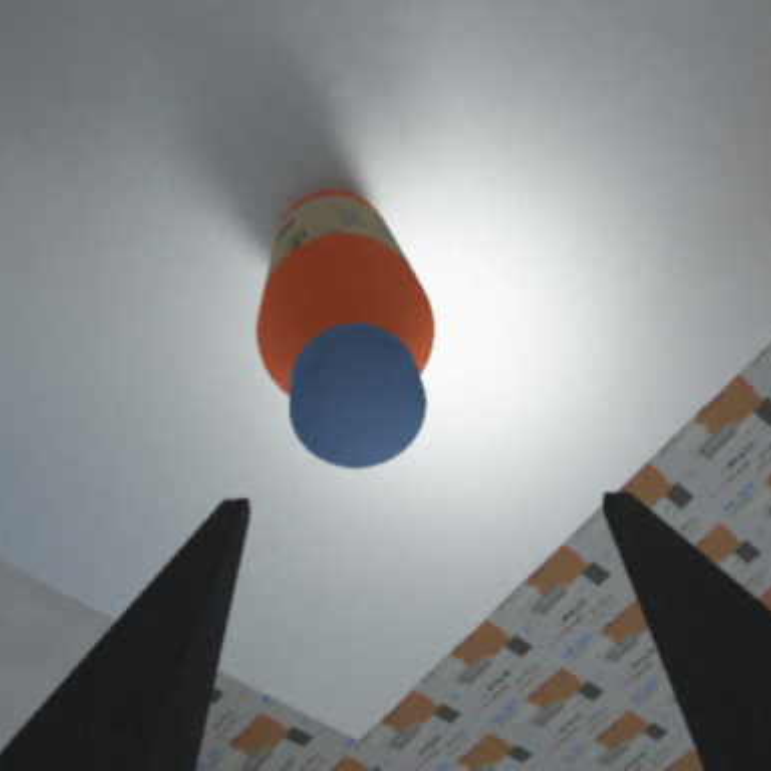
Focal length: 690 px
**Break down the path from the hand to the surface at (x=237, y=231) into its three gripper-frame parts. In inches, please. No need to be exact.**
3 in to the left / 1 in up / 6 in forward

**From fingertips to the surface at (x=424, y=567), what's the distance, in inches? No need to be exact.**
9 in

**Please estimate the fingertips' distance from the surface at (x=380, y=43). In inches, please. No need to be exact.**
8 in

**Does the bottle @ (x=348, y=364) lie on the left-hand or right-hand side of the gripper?**
left

